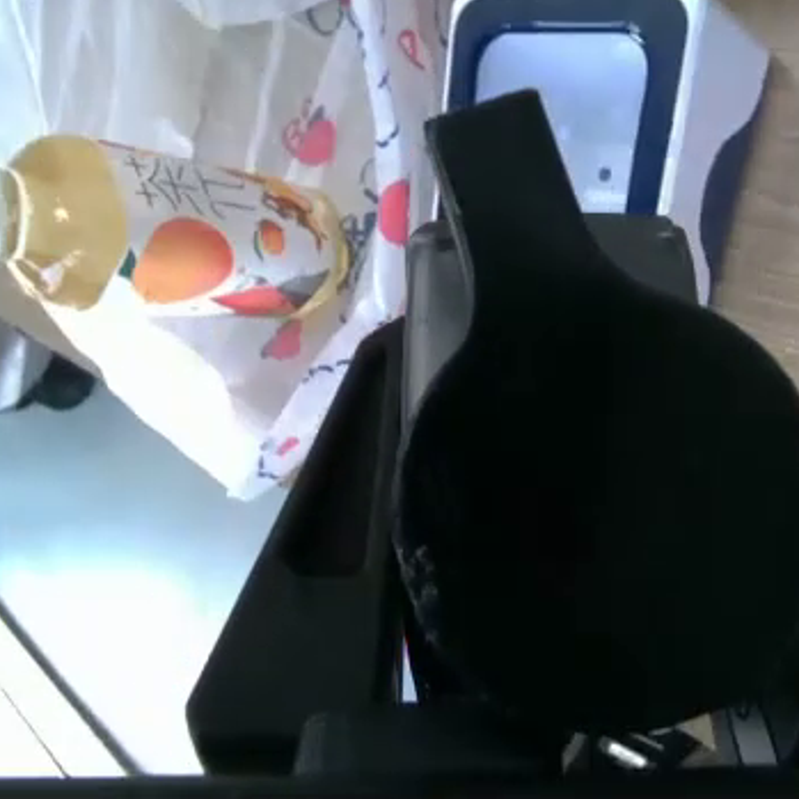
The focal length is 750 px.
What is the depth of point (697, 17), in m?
0.210
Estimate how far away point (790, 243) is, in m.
0.248
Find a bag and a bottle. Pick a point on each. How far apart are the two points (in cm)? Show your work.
Bag: pixel (136, 62), depth: about 41.4 cm
Bottle: pixel (214, 241), depth: about 31.6 cm
Gap across the image: about 14.0 cm
Depth gap = 41.4 - 31.6 = 9.8 cm
Distance = sqrt(gap across the image^2 + depth gap^2) = sqrt(14.0^2 + 9.8^2) = 17.1 cm
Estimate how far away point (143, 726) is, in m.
1.683
